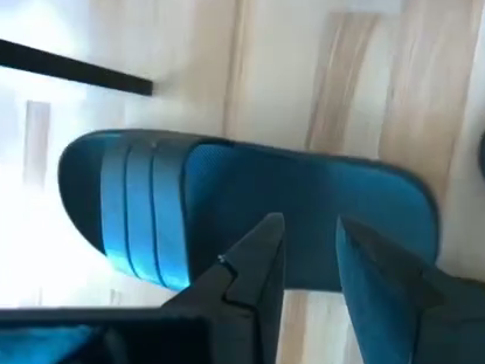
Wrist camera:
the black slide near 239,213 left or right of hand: Left.
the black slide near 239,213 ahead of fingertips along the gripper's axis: 0.111 meters.
